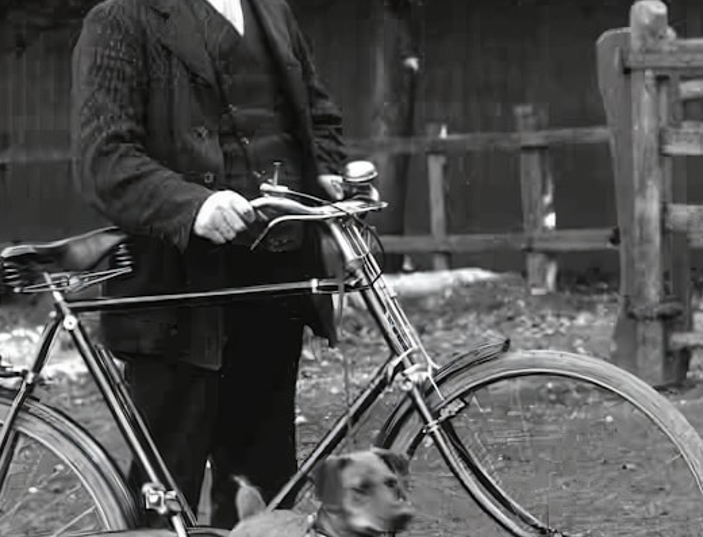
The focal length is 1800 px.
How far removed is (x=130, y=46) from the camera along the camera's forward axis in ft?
14.0

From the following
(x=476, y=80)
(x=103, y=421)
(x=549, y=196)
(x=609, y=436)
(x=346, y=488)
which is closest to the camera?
(x=346, y=488)

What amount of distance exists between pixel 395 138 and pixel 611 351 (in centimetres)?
489

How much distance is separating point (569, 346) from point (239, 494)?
6.49 m

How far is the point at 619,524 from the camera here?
4583 millimetres

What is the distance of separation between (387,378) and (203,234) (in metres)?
0.52

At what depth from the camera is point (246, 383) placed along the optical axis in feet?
14.7

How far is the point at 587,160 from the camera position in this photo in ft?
50.0

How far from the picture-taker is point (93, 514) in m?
4.38

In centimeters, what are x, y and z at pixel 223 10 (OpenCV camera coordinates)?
(-31, -63, 438)

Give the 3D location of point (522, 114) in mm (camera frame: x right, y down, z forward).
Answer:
(1240, -1117, 13166)

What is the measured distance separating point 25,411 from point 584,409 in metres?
1.46

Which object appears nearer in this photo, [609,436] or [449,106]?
[609,436]

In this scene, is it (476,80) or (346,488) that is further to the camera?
(476,80)

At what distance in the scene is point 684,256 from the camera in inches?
346

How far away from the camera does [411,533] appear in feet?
14.3

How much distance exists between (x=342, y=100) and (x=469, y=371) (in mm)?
11998

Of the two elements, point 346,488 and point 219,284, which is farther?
point 219,284

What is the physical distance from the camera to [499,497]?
4.00m

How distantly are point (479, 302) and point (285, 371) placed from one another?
8.04 m

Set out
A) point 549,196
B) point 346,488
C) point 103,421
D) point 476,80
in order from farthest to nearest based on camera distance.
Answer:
point 476,80, point 549,196, point 103,421, point 346,488

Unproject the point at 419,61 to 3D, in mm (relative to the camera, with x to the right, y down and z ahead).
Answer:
(576, -1749, 15338)

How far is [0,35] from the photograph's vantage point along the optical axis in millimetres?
15857
